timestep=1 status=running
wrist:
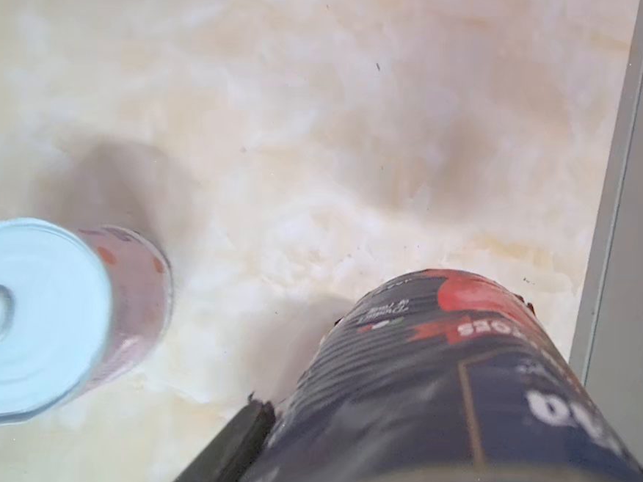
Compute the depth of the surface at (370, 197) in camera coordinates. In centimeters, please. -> ~28.7 centimetres.
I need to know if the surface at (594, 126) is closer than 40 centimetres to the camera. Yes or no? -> Yes.
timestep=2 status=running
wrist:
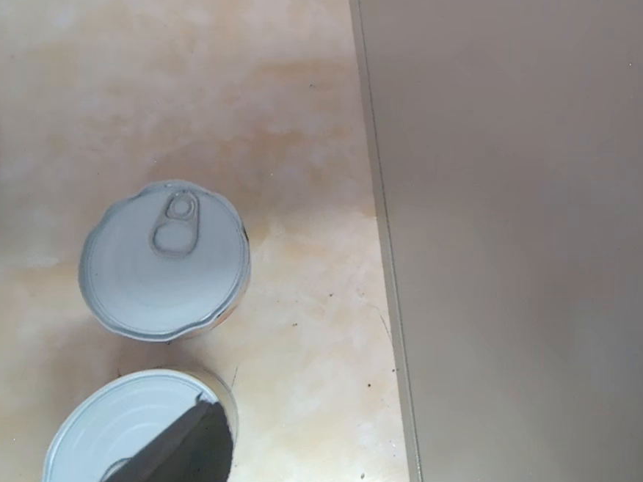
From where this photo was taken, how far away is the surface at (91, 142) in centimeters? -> ~34.7 centimetres.
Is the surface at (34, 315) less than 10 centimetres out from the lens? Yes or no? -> No.
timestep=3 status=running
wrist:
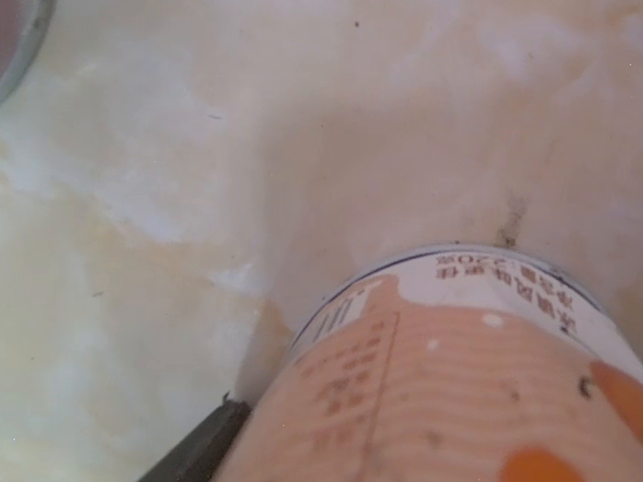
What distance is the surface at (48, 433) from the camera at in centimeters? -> ~12.4 centimetres.
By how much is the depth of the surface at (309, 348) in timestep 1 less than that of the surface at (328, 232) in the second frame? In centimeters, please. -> 6.2 centimetres.
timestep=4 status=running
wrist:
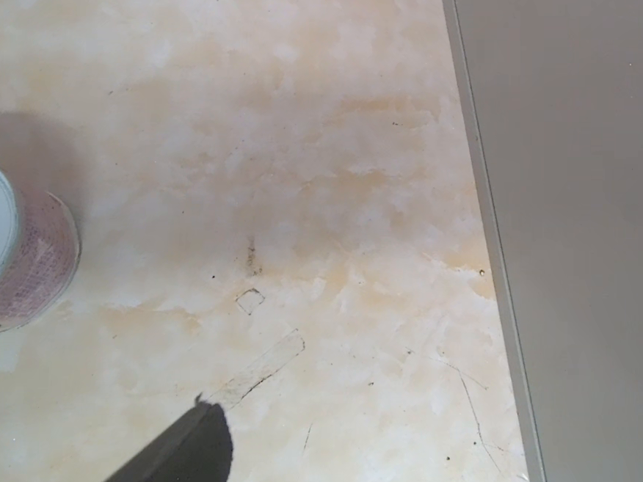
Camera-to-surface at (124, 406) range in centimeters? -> ~31.1 centimetres.
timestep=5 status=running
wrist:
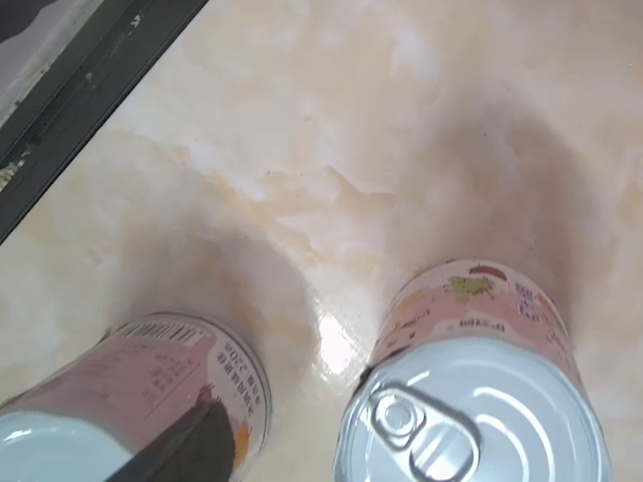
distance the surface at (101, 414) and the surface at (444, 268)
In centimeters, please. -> ~10.9 centimetres.
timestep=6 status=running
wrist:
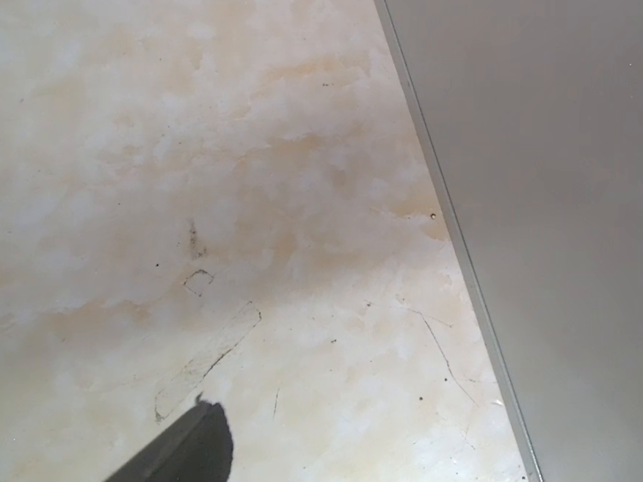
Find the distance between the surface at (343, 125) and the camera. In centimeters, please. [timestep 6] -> ~33.4 centimetres.
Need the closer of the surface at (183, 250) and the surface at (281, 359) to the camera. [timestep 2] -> The surface at (183, 250).
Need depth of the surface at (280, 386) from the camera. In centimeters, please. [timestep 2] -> ~33.5 centimetres.
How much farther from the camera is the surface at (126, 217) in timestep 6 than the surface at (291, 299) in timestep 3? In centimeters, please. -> 23.0 centimetres.
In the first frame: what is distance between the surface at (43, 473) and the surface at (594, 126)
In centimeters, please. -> ~33.8 centimetres.
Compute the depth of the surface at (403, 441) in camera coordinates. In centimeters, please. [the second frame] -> ~33.7 centimetres.
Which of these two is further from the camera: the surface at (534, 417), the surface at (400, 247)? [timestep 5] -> The surface at (400, 247).
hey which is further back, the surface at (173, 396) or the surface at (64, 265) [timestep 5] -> The surface at (64, 265).
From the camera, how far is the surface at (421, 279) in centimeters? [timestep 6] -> ~31.4 centimetres.
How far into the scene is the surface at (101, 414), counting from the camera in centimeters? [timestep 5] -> ~17.0 centimetres.
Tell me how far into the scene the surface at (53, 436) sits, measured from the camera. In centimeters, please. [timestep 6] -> ~31.3 centimetres.
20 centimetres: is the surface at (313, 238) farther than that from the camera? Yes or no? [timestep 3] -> No.
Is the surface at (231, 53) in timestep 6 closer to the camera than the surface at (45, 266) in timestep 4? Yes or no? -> No.
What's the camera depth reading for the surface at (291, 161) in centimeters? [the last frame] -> ~33.2 centimetres.
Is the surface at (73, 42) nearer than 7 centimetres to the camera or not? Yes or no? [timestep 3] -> No.
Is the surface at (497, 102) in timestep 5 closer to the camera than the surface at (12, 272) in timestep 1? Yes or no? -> Yes.
